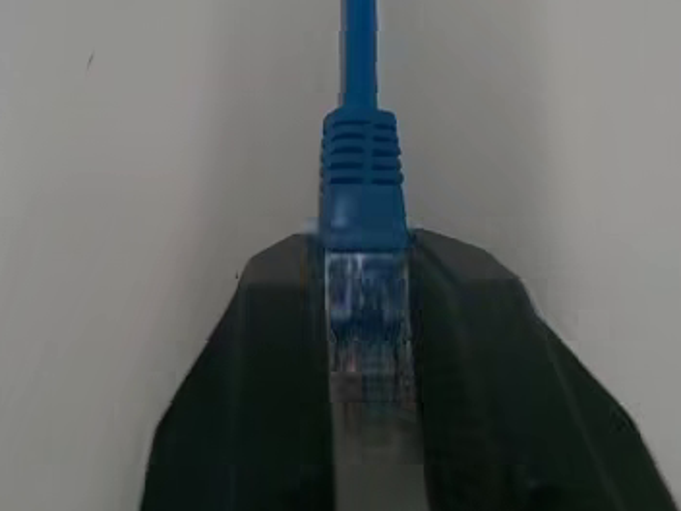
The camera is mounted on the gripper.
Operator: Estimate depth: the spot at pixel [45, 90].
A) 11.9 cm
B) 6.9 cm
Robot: A)
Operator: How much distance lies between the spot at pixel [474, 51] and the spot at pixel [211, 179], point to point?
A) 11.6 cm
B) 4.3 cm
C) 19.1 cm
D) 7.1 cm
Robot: B)
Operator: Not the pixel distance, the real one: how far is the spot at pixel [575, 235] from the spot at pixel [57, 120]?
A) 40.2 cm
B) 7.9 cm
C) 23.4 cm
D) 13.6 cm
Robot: B)
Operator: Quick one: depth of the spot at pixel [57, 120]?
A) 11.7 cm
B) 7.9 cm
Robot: A)
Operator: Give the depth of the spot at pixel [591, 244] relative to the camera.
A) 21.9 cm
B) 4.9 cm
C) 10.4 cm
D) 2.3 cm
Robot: C)
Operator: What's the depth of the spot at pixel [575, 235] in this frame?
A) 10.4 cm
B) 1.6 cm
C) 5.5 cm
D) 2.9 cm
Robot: A)
